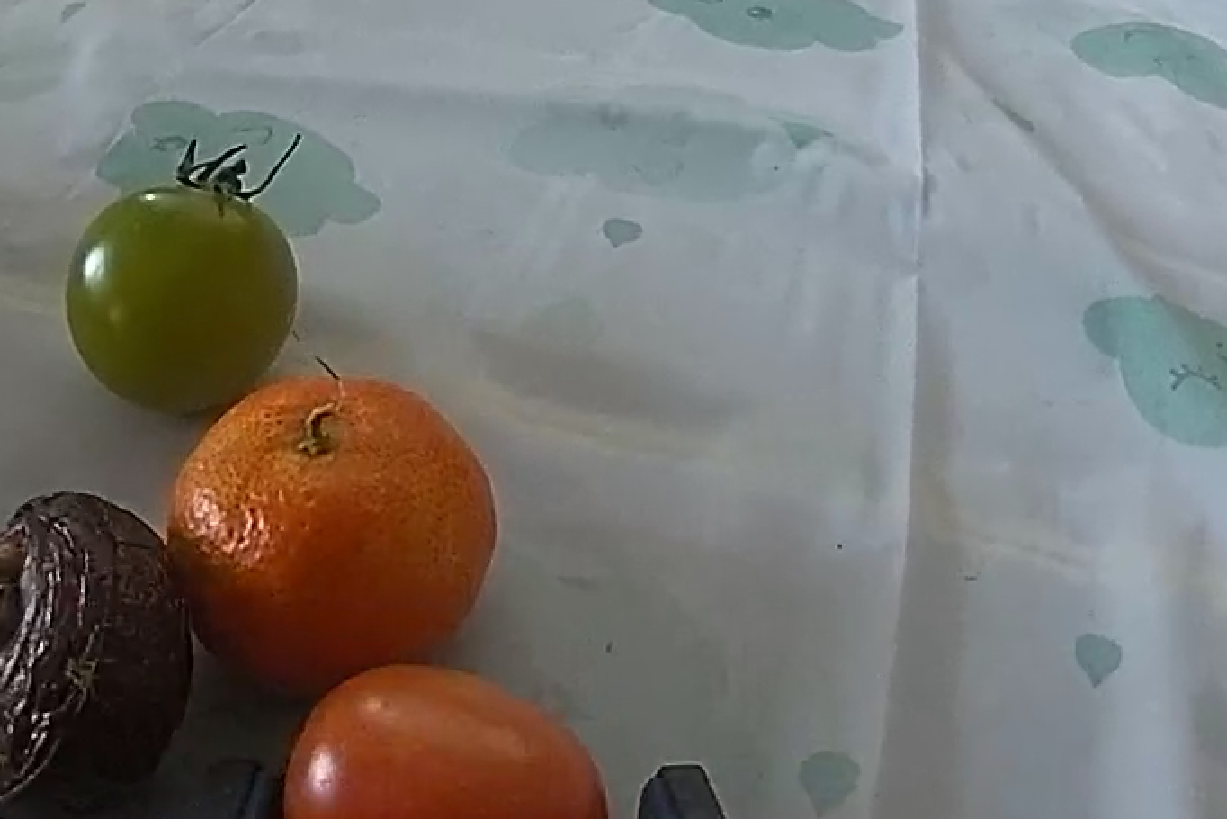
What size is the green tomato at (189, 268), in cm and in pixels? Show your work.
True span ≈ 3.5 cm
Opposite edges: (144, 405), (217, 187)
Apparent span = √((217 - 144)² + (405 - 187)²) = 230 px
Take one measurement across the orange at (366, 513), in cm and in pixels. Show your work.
True span ≈ 3.9 cm
Opposite edges: (176, 575), (486, 475)
Apparent span = √((486 - 176)² + (575 - 475)²) = 326 px
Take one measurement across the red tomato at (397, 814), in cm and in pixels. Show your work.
True span ≈ 3.2 cm
Opposite edges: (285, 814), (605, 814)
Apparent span = 605 - 285 = 320 px
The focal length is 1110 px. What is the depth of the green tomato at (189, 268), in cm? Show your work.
Depth = focal length · true span / apparent span = 1110 · 3.5 / 230 = 16.9 cm
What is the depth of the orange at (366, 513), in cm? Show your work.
Depth = focal length · true span / apparent span = 1110 · 3.9 / 326 = 13.3 cm
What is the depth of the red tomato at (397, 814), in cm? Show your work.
Depth = focal length · true span / apparent span = 1110 · 3.2 / 320 = 11.1 cm
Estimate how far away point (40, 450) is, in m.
0.17
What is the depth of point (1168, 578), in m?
0.14
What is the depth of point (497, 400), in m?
0.17
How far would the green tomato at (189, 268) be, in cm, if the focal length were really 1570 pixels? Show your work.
Depth = focal length · true span / apparent span = 1570 · 3.5 / 230 = 23.9 cm
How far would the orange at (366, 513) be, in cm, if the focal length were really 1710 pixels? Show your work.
Depth = focal length · true span / apparent span = 1710 · 3.9 / 326 = 20.5 cm
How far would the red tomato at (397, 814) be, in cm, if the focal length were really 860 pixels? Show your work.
Depth = focal length · true span / apparent span = 860 · 3.2 / 320 = 8.6 cm
